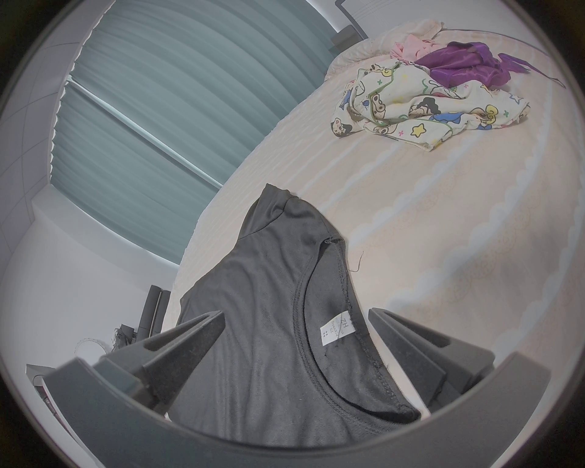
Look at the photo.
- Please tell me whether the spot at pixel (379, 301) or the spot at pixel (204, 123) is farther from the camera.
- That's the spot at pixel (204, 123).
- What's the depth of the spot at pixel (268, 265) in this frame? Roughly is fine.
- About 237 millimetres from the camera.
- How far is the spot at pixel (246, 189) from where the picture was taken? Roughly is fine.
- Somewhere near 573 millimetres.
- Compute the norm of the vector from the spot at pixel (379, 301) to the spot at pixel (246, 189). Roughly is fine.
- ~566 millimetres
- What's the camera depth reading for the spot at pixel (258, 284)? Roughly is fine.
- 230 millimetres.
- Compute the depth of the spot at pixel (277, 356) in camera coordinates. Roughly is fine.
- Looks like 147 millimetres.
